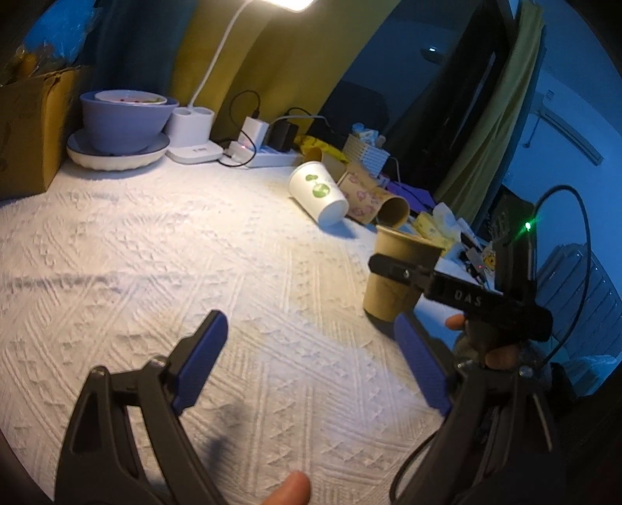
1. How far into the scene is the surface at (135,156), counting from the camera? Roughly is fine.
around 223 mm
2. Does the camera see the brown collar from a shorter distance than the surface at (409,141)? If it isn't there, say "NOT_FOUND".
NOT_FOUND
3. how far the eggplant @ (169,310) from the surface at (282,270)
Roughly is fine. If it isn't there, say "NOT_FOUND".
NOT_FOUND
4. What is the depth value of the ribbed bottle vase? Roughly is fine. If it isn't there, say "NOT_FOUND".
NOT_FOUND
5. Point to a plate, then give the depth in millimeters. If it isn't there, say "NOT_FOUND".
(116,160), 204 mm
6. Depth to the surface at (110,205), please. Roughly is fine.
around 176 mm
